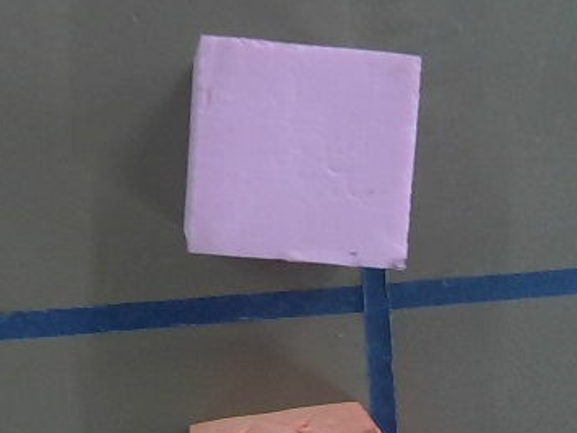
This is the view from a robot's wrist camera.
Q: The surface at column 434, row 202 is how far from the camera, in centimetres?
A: Roughly 28.3 centimetres.
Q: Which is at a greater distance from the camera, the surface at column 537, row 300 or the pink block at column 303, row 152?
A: The surface at column 537, row 300 is further away.
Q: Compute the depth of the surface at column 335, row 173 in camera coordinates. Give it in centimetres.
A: Roughly 21.7 centimetres from the viewpoint.
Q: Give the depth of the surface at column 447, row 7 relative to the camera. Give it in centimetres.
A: About 27.8 centimetres from the camera.
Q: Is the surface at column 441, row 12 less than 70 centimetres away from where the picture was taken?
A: Yes
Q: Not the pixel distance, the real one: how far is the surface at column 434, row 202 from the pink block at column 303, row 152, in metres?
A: Roughly 0.085 metres in a straight line.
